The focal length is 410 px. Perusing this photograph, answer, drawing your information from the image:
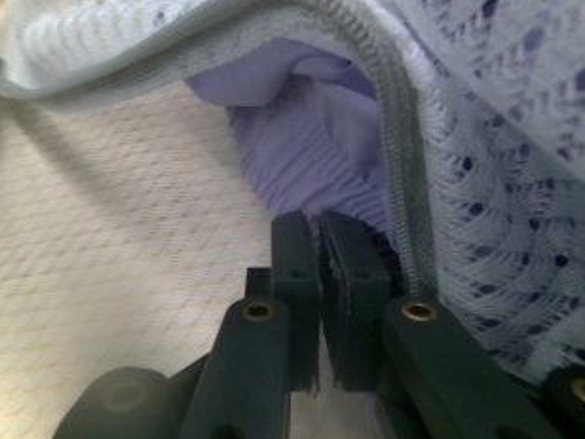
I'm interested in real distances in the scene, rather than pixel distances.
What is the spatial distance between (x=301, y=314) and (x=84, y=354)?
8.1 centimetres

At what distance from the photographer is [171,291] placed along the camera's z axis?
127 millimetres

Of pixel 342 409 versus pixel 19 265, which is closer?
pixel 342 409

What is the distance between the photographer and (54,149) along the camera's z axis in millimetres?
160

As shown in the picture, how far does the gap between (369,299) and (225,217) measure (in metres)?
0.065

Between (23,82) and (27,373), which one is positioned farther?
(23,82)

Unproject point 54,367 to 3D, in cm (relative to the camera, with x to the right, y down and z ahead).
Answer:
(-7.2, 4.5, 12.1)

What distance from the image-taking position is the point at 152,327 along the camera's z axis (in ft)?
0.401

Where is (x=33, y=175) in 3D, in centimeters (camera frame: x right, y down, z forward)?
(-10.1, -1.7, 15.6)

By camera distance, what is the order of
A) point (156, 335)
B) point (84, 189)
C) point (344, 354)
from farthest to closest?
point (84, 189)
point (156, 335)
point (344, 354)

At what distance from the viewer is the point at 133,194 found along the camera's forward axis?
0.476ft

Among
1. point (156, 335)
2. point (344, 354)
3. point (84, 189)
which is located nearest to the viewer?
point (344, 354)

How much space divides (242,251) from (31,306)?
2.89 inches

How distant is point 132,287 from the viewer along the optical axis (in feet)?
0.424

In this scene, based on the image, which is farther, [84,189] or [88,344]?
[84,189]

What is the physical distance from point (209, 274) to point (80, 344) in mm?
44

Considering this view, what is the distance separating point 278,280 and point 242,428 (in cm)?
3.2

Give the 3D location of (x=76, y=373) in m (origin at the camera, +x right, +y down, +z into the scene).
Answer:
(-0.064, 0.046, 0.119)

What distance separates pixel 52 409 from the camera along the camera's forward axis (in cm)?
11.5

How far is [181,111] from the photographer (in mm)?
158

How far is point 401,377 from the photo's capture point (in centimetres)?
6.4

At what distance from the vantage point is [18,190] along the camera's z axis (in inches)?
6.05
